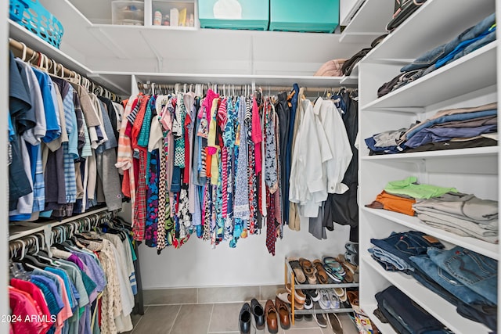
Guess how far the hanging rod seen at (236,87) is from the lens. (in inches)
Roughly 54.7 inches.
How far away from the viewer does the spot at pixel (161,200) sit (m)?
Maybe 1.191 meters.
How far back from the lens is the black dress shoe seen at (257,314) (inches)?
The depth is 54.2 inches.
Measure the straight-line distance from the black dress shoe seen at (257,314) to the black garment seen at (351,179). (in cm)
Around 98.8 centimeters, point to point.
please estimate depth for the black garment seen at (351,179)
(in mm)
I'd say 1260 millimeters.
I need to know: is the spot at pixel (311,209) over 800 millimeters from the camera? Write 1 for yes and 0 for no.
1
